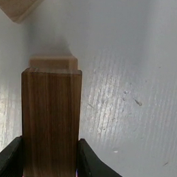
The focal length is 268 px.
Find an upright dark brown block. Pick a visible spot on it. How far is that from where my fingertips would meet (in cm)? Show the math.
Where the fingertips would meet: pixel (50, 143), depth ≈ 14.9 cm
Upright dark brown block: pixel (52, 122), depth ≈ 13.5 cm
Forward = object depth − fingertip depth = 13.5 − 14.9 = -1.4 cm
Right of the fingertips ≈ 0.1 cm
Down from the fingertips ≈ -1.2 cm
Total distance = √(forward² + right² + down²) = √((-1.4)² + 0.1² + (-1.2)²) = 1.8 cm
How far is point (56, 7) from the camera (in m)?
0.18
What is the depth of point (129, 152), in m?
0.21
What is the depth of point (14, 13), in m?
0.15
